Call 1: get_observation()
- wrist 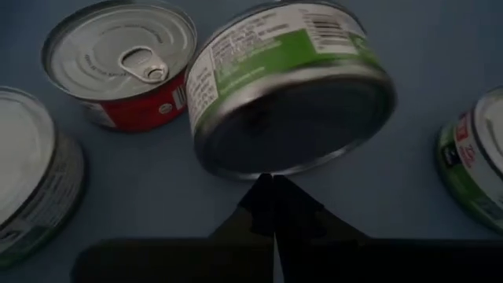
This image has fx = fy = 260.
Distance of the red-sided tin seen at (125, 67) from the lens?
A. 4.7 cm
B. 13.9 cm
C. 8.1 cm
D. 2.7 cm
B.
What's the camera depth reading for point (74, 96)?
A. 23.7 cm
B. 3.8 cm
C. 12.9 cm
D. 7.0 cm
C.
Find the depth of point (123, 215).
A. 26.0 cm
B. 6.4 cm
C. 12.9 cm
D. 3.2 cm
C.
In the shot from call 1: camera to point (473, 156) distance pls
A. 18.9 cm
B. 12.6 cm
B.
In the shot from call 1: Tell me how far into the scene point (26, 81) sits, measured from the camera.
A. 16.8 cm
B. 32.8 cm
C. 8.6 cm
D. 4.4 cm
A.
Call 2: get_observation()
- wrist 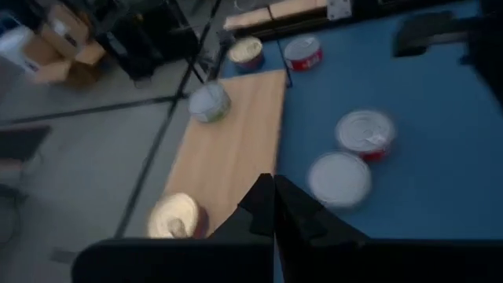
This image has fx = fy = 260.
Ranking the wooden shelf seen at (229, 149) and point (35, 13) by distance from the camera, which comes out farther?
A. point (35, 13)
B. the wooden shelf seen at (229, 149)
A.
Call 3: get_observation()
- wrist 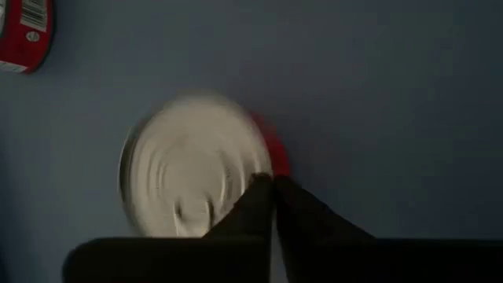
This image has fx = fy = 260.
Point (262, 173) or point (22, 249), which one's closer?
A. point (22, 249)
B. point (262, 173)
B.
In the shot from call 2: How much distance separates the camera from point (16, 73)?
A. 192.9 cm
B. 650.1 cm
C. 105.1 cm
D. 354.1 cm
D.
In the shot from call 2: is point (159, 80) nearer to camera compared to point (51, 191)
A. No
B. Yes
A.
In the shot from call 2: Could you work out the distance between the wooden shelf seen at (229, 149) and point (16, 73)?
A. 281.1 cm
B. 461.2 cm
B.
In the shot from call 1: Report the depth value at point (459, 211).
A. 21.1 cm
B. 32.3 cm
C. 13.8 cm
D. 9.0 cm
C.
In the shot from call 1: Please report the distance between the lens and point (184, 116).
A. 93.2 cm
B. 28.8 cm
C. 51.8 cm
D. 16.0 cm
D.
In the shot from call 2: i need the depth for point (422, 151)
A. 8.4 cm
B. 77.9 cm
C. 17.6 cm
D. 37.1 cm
D.
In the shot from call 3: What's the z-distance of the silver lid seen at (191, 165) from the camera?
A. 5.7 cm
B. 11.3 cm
B.
